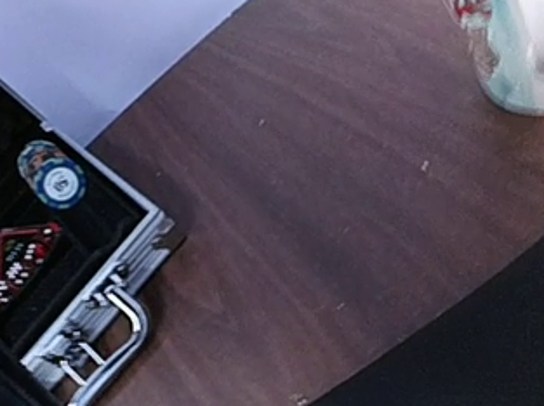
Input: Need depth of pixel x=117, y=0 from the camera. Report lengths in centimeters.
Output: 51.6 cm
Input: Relative to the camera, is pixel x=315, y=134 nearer than pixel x=459, y=228?
Output: nope
Input: What distance is pixel x=435, y=268 from the camera at (centimeters)?
Output: 27.7 cm
